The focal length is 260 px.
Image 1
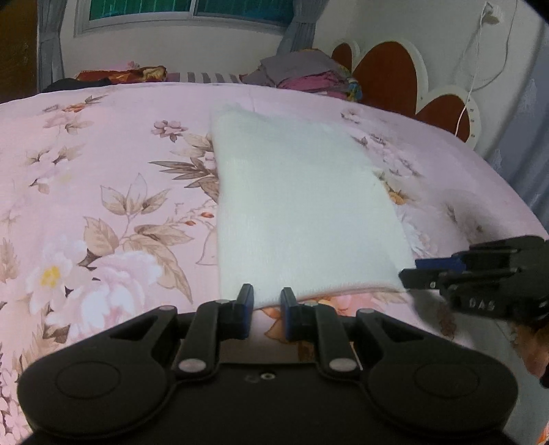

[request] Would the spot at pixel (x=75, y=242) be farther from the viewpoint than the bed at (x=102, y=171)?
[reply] no
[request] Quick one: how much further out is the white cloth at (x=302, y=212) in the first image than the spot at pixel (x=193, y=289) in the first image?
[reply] 63 millimetres
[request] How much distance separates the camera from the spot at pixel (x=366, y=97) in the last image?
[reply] 1332 millimetres
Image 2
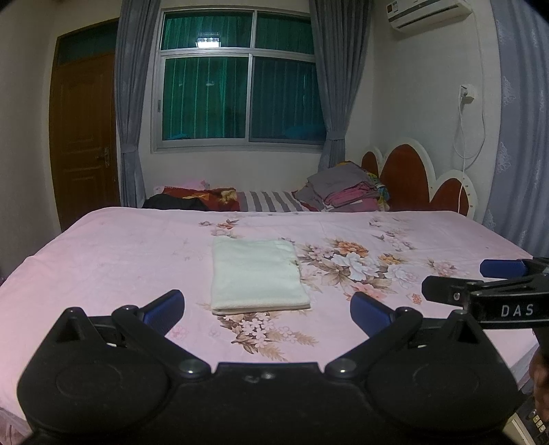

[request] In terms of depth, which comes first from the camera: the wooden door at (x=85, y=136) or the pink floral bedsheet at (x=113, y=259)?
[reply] the pink floral bedsheet
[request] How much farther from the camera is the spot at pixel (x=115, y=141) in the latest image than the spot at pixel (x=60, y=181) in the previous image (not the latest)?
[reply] 1677 millimetres
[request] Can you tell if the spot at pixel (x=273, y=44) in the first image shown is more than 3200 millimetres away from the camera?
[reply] no
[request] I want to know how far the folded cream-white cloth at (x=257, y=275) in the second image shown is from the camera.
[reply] 488 millimetres
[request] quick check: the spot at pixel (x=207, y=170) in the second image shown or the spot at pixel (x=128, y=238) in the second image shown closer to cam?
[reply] the spot at pixel (x=128, y=238) in the second image shown
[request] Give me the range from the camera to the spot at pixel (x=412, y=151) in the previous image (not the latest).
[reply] 454 millimetres
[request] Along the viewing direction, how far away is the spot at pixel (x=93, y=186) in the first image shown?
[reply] 187 millimetres
